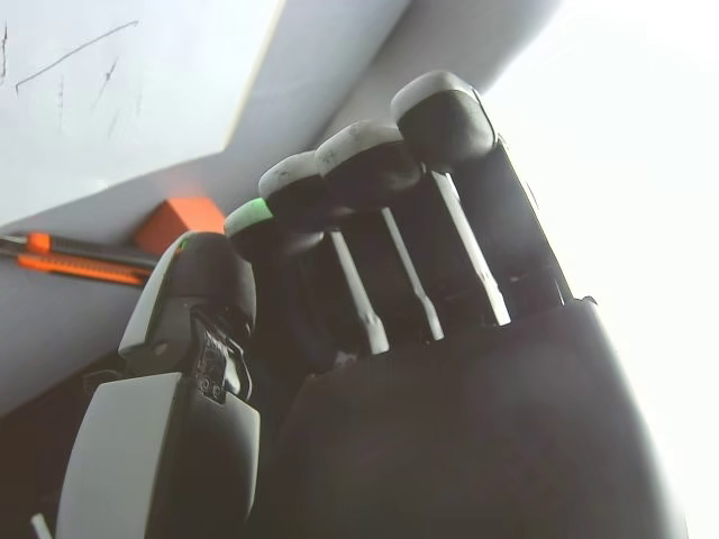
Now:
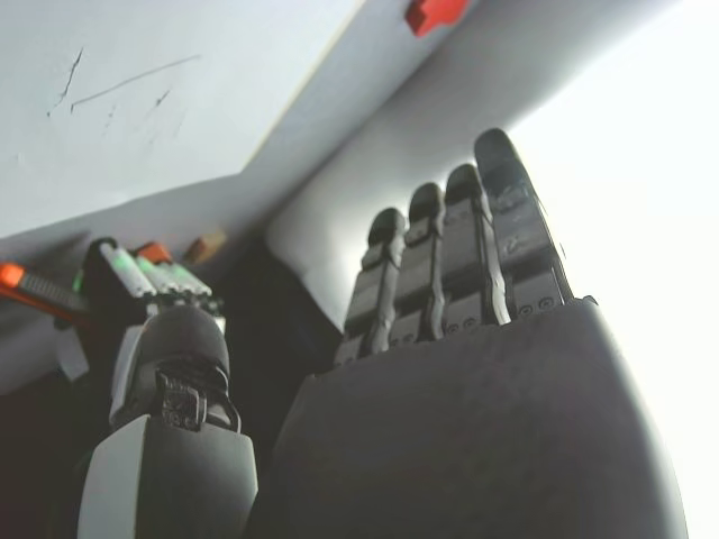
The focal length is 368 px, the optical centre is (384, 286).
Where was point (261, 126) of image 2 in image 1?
[232, 97]
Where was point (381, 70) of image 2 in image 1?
[355, 24]
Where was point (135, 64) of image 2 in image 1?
[69, 36]
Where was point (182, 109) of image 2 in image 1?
[137, 83]
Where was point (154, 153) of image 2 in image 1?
[121, 133]
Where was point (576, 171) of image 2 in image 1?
[579, 110]
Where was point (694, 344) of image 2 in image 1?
out of view
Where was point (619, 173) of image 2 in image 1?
[627, 106]
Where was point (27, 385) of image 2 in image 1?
[67, 381]
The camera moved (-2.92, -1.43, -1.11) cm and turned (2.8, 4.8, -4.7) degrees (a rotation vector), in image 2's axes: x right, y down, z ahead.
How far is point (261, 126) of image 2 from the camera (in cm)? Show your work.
Match in image 1: (232, 97)
Lens distortion: small
Without the rotation = (232, 97) rotated by (-2.8, -4.8, 4.7) degrees = (215, 100)
Disparity in x = 215 - 261 = -46 px
Pixels from centre = 215 - 384 = -169 px
Depth = (focal length * move right - pixels from centre * move ahead) / disparity = (368 * (-2.92) - (-169) * (-1.11)) / (-46) = (-1074.56 - 187.59) / (-46) = -1262.15 / (-46) = 27.4 cm
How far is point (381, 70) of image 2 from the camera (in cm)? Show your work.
Match in image 1: (355, 24)
Lens distortion: small
Without the rotation = (355, 24) rotated by (-2.8, -4.8, 4.7) degrees = (346, 46)
Disparity in x = 346 - 381 = -35 px
Pixels from centre = 346 - 384 = -38 px
Depth = (focal length * move right - pixels from centre * move ahead) / disparity = (368 * (-2.92) - (-38) * (-1.11)) / (-35) = (-1074.56 - 42.18) / (-35) = -1116.74 / (-35) = 31.9 cm
